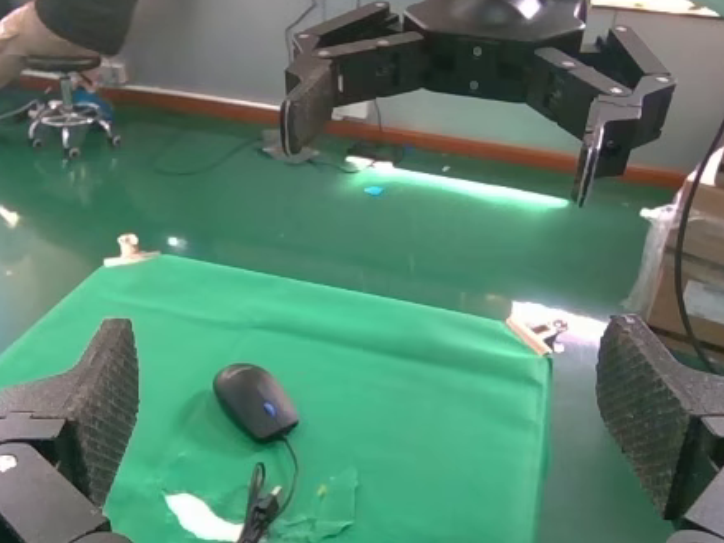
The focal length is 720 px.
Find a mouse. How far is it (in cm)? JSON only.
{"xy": [253, 398], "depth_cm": 72.0}
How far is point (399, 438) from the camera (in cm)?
71.7
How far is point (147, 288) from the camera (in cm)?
92.9
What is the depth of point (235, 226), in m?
2.742
